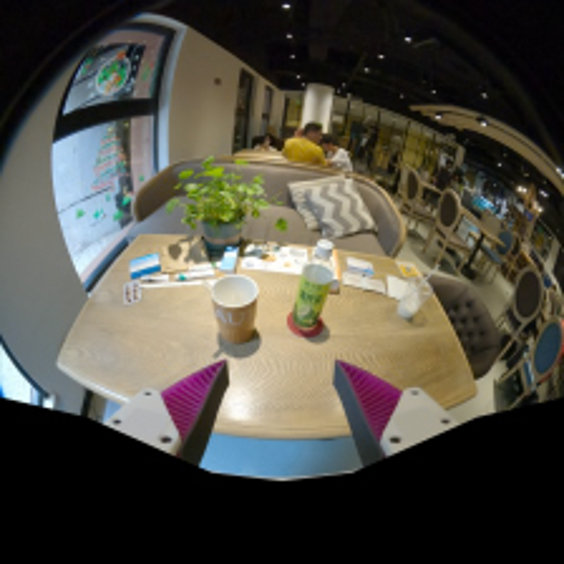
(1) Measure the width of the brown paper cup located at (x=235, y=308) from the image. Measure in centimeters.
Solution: Approx. 7.3 centimeters
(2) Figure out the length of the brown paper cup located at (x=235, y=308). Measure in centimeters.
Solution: Approx. 14.3 centimeters
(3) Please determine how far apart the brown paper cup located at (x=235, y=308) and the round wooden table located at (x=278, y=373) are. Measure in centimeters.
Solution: Approx. 16.4 centimeters
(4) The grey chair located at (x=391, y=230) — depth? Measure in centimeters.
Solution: Approx. 126.4 centimeters
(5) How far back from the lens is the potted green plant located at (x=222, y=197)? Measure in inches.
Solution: Approx. 22.7 inches
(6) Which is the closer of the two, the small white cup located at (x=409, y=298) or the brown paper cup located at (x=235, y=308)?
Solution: The brown paper cup
